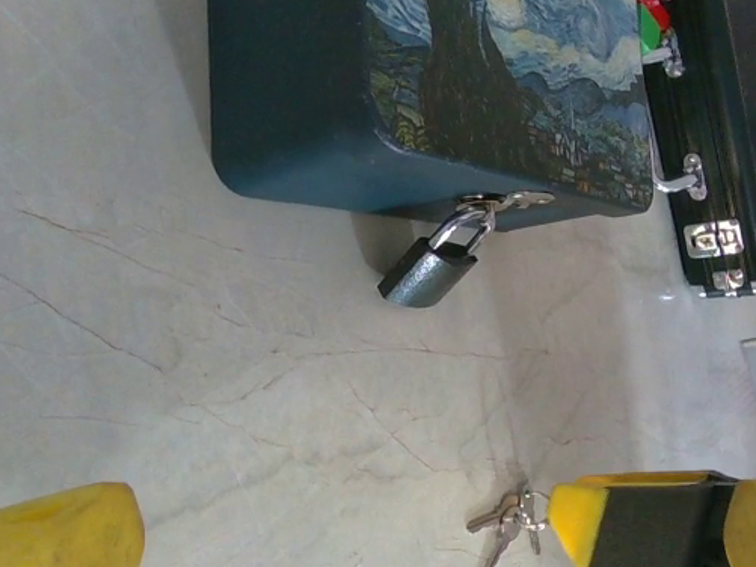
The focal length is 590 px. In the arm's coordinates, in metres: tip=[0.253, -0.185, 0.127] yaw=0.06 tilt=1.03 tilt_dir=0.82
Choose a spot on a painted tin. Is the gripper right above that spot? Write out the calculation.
Painted tin: at (436, 64)
Where the gripper would land: (126, 466)
Gap right in the picture: about 0.038 m
Gap up in the picture: about 0.106 m
Picture right, in the arm's axes = (cos(yaw), sin(yaw)) = (cos(0.06), sin(0.06)) = (0.998, 0.060)
Picture up, in the arm's axes = (-sin(yaw), cos(yaw)) = (-0.060, 0.998)
Move = gap right * picture right + gap up * picture up = 0.038 * (0.998, 0.060) + 0.106 * (-0.060, 0.998) = (0.032, 0.108) m
Target = tip + move = (0.253, -0.185) + (0.032, 0.108) = (0.285, -0.077) m
Distance to move = sqrt(0.032^2 + 0.108^2) = 0.113 m
Lined up (within 0.02 m)? 0.113 >= 0.02, so no
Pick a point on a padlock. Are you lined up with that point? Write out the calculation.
Padlock: at (433, 269)
Where the gripper would land: (126, 466)
Gap right in the picture: about 0.095 m
Gap up in the picture: about 0.066 m
Picture right, in the arm's axes = (cos(yaw), sin(yaw)) = (cos(0.06), sin(0.06)) = (0.998, 0.060)
Picture up, in the arm's axes = (-sin(yaw), cos(yaw)) = (-0.060, 0.998)
Move = gap right * picture right + gap up * picture up = 0.095 * (0.998, 0.060) + 0.066 * (-0.060, 0.998) = (0.091, 0.072) m
Target = tip + move = (0.253, -0.185) + (0.091, 0.072) = (0.344, -0.113) m
Distance to move = sqrt(0.091^2 + 0.072^2) = 0.116 m
Lined up (within 0.02 m)? 0.116 >= 0.02, so no
